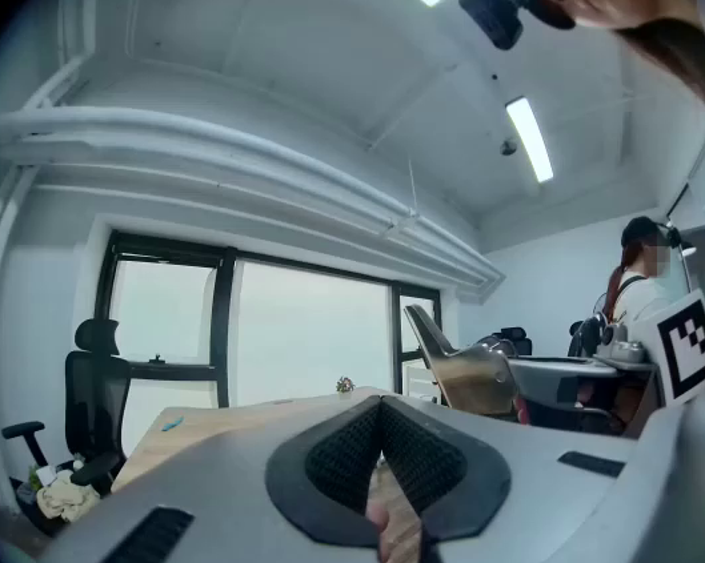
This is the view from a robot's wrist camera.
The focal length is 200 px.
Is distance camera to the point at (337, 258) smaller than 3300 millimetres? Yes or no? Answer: yes
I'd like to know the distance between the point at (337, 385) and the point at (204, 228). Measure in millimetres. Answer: Roughly 1261 millimetres in a straight line.
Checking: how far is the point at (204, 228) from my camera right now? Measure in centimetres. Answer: Around 109.5 centimetres.
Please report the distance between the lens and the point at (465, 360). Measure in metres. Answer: Depth: 0.130 metres.
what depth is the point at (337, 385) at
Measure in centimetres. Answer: The point at (337, 385) sits about 113.3 centimetres away.
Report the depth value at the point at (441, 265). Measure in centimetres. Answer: About 236.0 centimetres.
